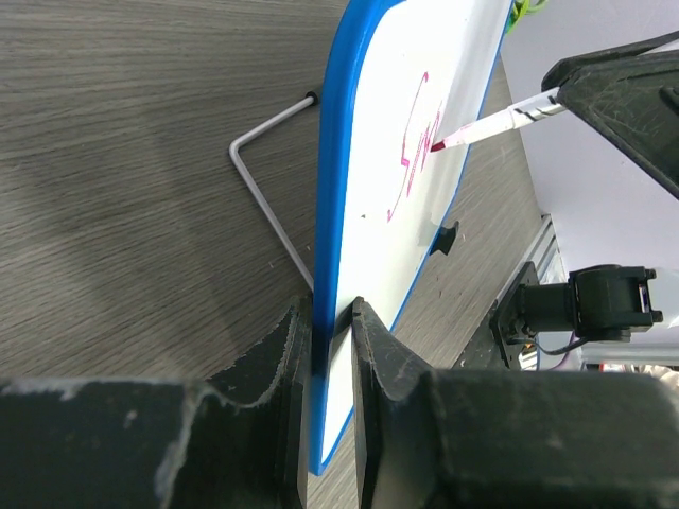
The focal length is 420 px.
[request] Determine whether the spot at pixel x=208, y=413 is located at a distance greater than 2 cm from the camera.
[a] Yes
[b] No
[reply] a
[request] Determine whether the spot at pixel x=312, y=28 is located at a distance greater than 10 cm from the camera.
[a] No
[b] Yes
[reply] b
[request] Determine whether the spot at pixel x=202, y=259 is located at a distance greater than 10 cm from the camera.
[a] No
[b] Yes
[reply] b
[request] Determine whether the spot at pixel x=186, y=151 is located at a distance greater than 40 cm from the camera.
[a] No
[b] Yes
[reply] a
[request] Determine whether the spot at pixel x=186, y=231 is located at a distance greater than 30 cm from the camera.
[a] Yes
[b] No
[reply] b
